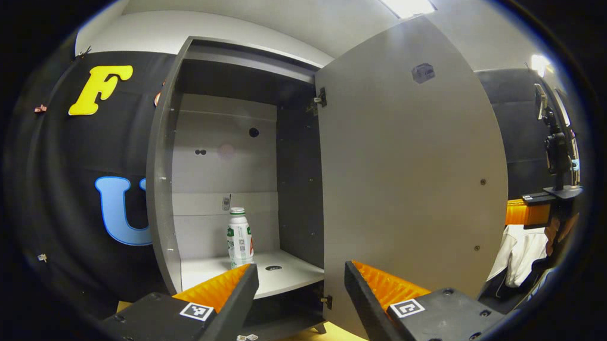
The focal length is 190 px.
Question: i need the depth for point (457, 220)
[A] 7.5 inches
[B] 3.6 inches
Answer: [A] 7.5 inches

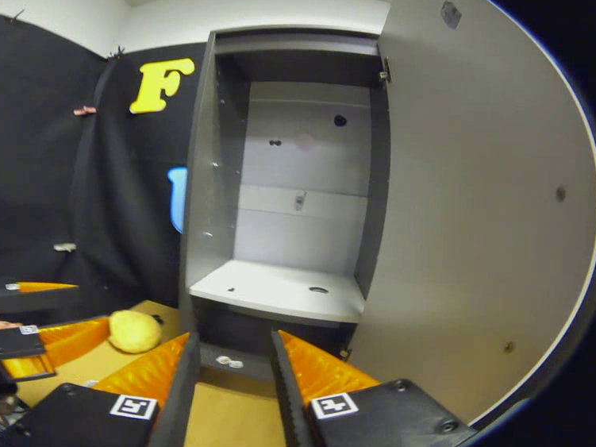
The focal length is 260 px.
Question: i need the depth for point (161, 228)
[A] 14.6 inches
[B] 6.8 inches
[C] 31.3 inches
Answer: [C] 31.3 inches

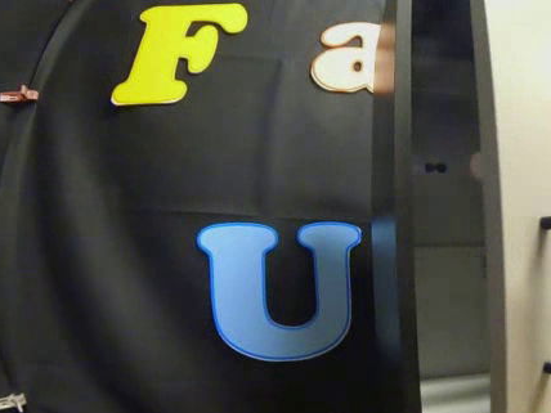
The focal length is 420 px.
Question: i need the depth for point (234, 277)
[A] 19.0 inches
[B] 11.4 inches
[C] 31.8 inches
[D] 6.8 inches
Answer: [C] 31.8 inches

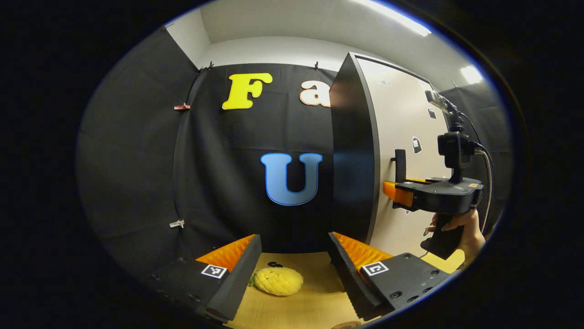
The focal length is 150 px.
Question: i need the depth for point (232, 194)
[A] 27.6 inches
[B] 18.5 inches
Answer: [A] 27.6 inches

